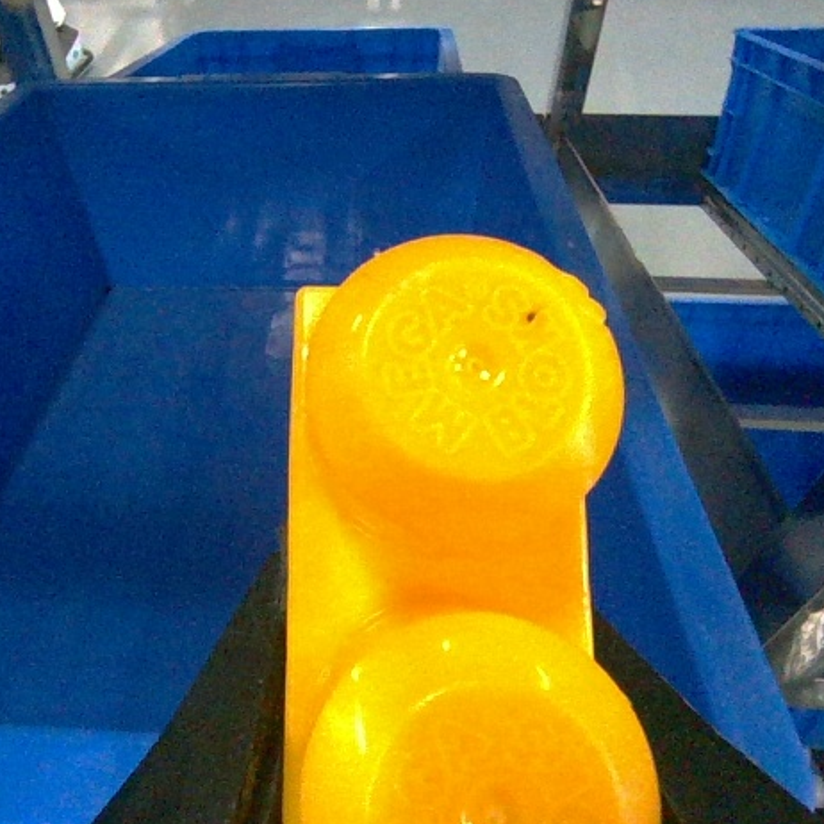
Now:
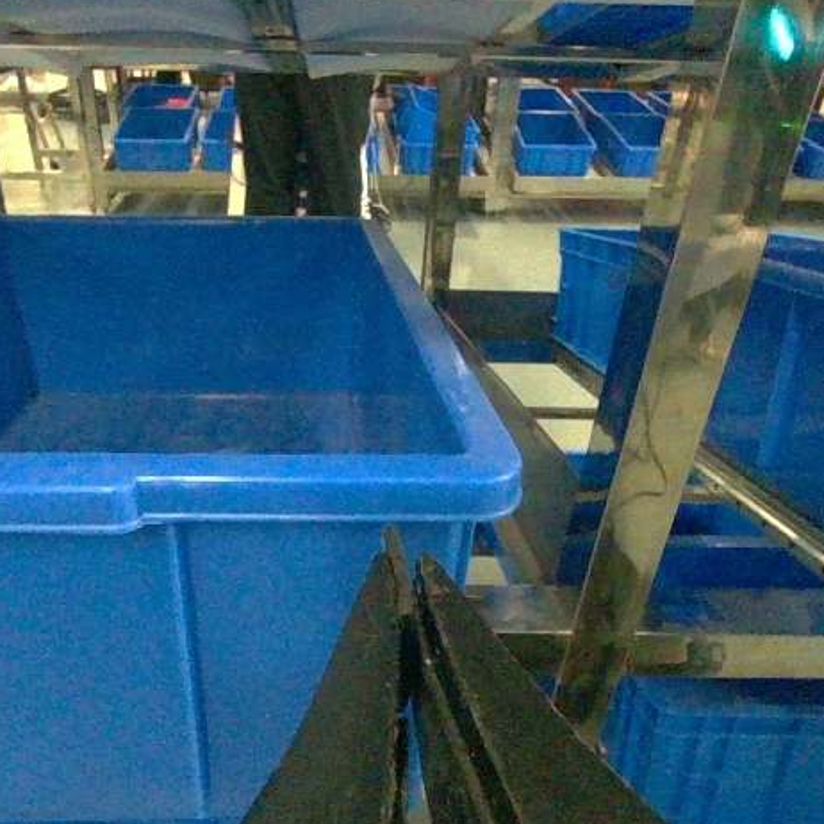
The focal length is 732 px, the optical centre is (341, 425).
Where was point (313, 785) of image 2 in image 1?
on the gripper
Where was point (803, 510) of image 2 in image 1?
out of view
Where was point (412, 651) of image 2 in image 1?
on the gripper
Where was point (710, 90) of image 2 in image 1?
out of view
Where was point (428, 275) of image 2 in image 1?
[559, 97]
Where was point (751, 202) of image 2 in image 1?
out of view
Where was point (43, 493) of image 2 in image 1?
out of view
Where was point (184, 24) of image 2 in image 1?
out of view
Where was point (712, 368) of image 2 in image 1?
out of view
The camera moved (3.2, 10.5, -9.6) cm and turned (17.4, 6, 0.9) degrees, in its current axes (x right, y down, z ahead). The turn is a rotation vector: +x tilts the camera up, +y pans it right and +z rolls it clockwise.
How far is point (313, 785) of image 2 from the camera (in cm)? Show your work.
In image 1: it moves with the camera, so can't triangulate
Estimated depth ≈ 6.4 cm
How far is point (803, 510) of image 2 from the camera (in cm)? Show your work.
In image 1: out of view, so can't triangulate
Estimated depth ≈ 56.1 cm
